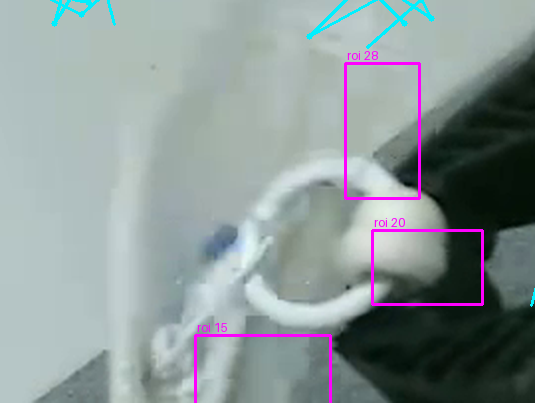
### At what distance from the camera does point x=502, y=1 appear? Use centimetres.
56.4cm.

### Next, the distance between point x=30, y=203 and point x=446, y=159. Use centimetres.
35.4cm.

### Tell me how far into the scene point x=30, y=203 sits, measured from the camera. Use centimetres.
44.2cm.

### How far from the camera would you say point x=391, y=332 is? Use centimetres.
11.0cm.

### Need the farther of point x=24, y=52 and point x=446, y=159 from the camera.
Point x=24, y=52.

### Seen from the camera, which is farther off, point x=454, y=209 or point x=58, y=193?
Point x=58, y=193.

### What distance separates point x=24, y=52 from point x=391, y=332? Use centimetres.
35.6cm.

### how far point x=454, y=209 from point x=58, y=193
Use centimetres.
35.3cm.

